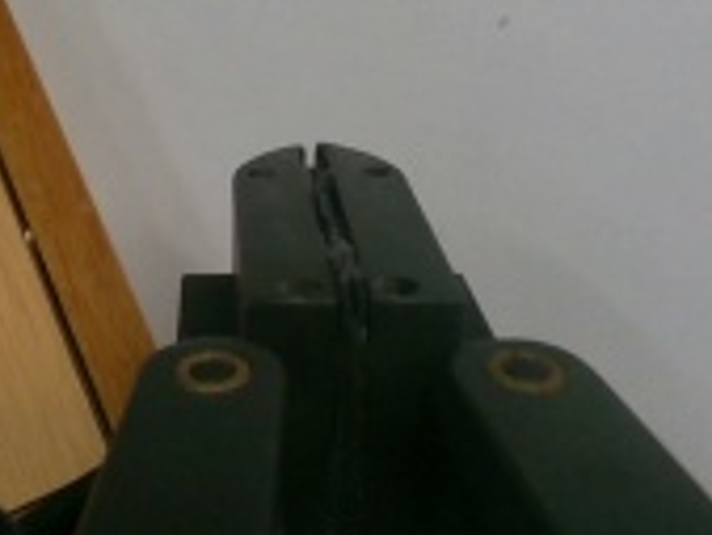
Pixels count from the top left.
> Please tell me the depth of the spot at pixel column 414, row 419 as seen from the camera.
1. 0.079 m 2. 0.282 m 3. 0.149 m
1
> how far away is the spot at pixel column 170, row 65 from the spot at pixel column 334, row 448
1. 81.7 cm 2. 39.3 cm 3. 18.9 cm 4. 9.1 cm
4
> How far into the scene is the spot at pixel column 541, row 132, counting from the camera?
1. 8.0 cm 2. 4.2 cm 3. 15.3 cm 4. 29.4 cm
3
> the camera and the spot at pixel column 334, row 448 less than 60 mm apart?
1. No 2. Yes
1
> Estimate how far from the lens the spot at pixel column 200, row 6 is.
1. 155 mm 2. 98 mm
1
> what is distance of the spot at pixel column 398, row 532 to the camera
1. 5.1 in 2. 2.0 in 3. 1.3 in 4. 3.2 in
4
